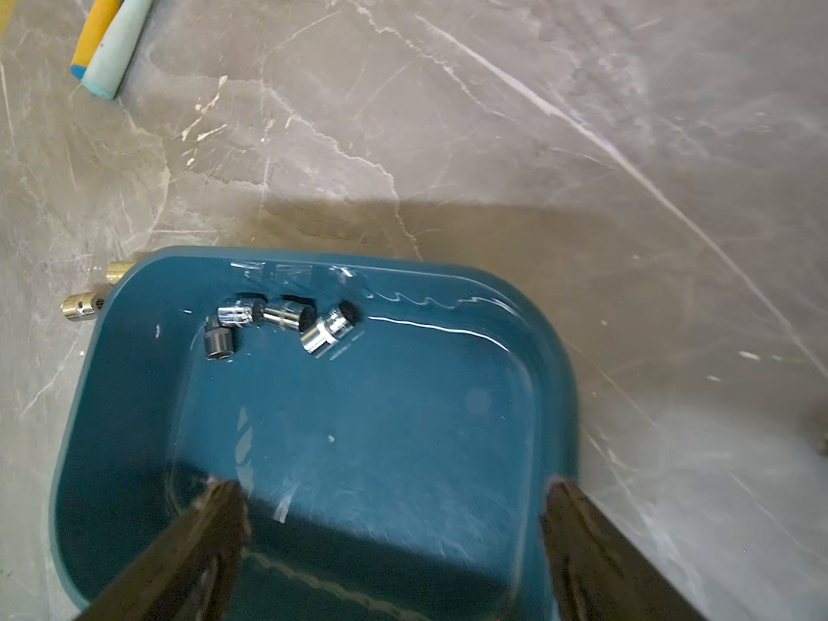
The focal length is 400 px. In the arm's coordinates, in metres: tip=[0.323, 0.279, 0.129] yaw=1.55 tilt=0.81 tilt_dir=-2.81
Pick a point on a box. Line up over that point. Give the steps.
Box: at (385, 428)
Spot straight below the gripper: (462, 450)
Gap right in the image ~ -0.040 m
Gap up in the image ~ 0.009 m
Image right, in the arm's axes = (cos(yaw), sin(yaw)) = (cos(1.55), sin(1.55)) = (0.021, 1.000)
Image up, in the arm's axes = (-sin(yaw), cos(yaw)) = (-1.000, 0.021)
Move = gap right * image right + gap up * image up = -0.040 * (0.021, 1.000) + 0.009 * (-1.000, 0.021) = (-0.010, -0.040) m
Target = tip + move = (0.323, 0.279) + (-0.010, -0.040) = (0.313, 0.239) m
Distance to move = sqrt((-0.010)**2 + (-0.040)**2) = 0.041 m
Lined up to begin with (within 0.02 m)? 0.041 >= 0.02, so no
